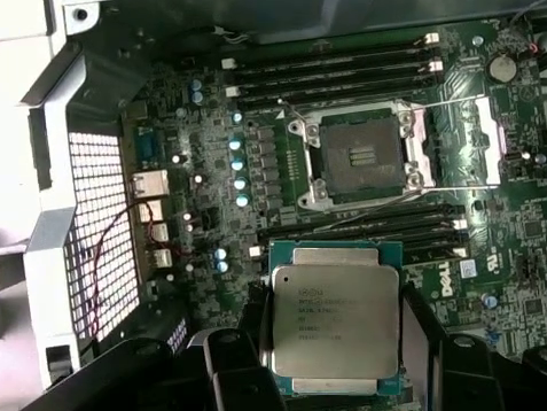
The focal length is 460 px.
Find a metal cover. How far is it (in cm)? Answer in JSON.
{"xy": [336, 312], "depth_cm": 14.7}
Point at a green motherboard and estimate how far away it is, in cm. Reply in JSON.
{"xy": [280, 140], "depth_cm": 33.8}
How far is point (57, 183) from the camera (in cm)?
20.1
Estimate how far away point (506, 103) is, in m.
0.34
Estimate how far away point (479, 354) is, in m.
0.10
